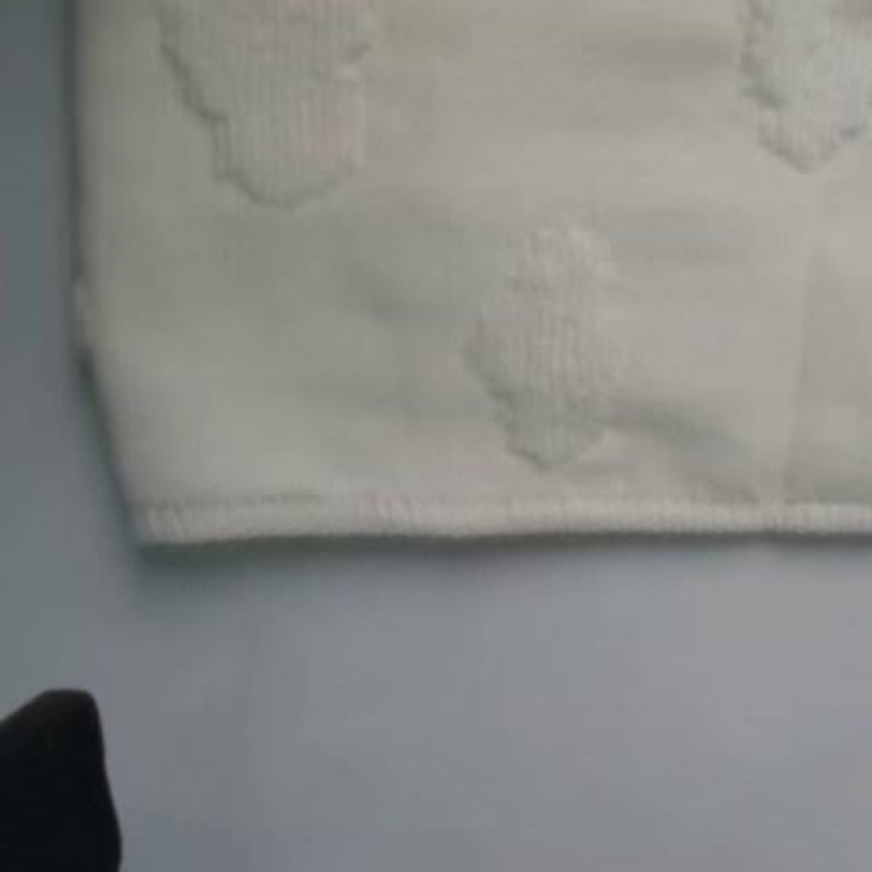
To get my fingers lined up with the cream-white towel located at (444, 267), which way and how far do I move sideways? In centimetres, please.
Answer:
0.9cm left
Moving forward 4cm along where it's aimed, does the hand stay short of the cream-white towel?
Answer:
yes
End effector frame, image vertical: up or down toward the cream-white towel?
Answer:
up
